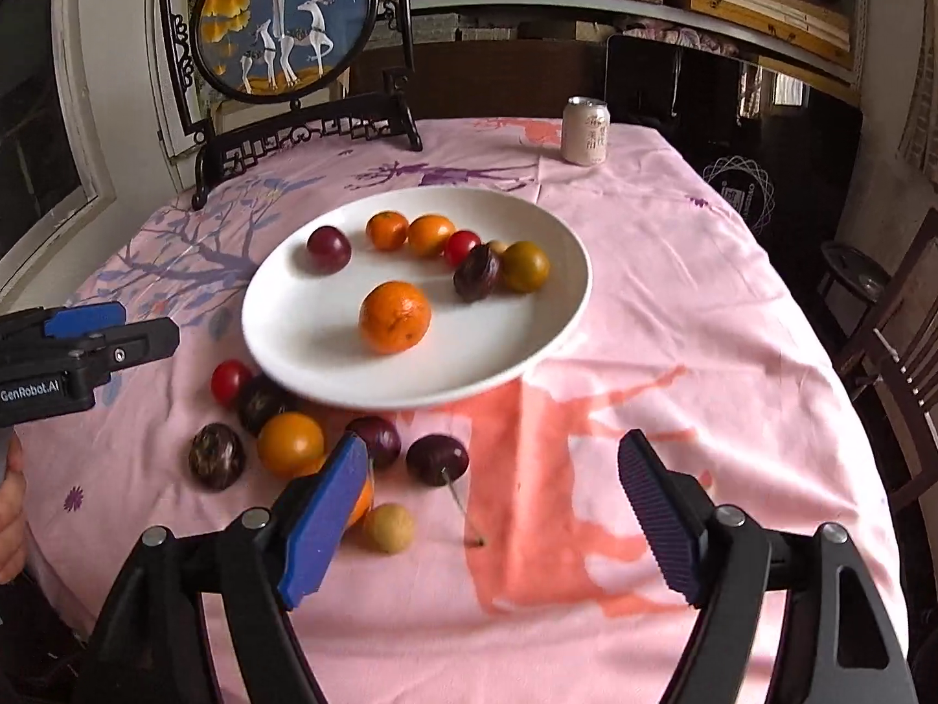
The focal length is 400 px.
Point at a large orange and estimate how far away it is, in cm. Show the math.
Pixel: (394, 316)
Endpoints: (361, 335), (426, 299)
Size in the image = sqrt((426 - 361)^2 + (335 - 299)^2) = 74 px
Actual size ≈ 4.5 cm
Depth = focal length * actual size / size in the image = 400 * 4.5 / 74 = 24.3 cm
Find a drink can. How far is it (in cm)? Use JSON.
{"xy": [585, 131], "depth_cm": 47.6}
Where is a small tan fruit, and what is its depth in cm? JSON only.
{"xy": [388, 529], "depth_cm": 15.9}
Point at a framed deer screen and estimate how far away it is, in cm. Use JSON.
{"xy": [284, 20], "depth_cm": 40.7}
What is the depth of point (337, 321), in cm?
27.6
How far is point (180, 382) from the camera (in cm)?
23.7
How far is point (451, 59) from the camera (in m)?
1.05
